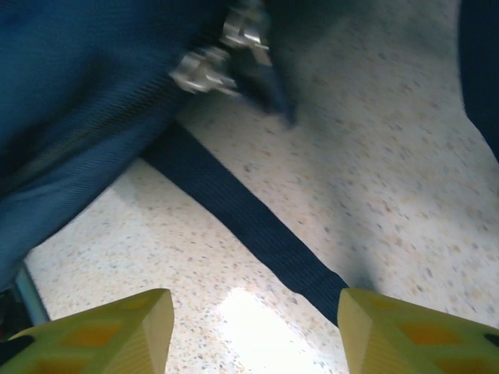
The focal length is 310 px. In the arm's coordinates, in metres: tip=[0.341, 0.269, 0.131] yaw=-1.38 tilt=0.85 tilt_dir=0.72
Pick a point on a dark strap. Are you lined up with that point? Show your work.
Dark strap: pixel (242, 219)
Going straight down, the gripper lands at: (348, 284)
Offset right in the image ≈ -0.075 m
Offset up in the image ≈ 0.047 m
Image right, in the arm's axes = (cos(yaw), sin(yaw)) = (cos(-1.38), sin(-1.38)) = (0.190, -0.982)
Image up, in the arm's axes = (-sin(yaw), cos(yaw)) = (0.982, 0.190)
Move = offset right * image right + offset up * image up = -0.075 * (0.190, -0.982) + 0.047 * (0.982, 0.190) = (0.032, 0.083) m
Goal = tip + move = (0.341, 0.269) + (0.032, 0.083) = (0.373, 0.352) m
Length of the move = sqrt(0.032^2 + 0.083^2) = 0.089 m
Lined up (within 0.02 m)? 0.089 >= 0.02, so no
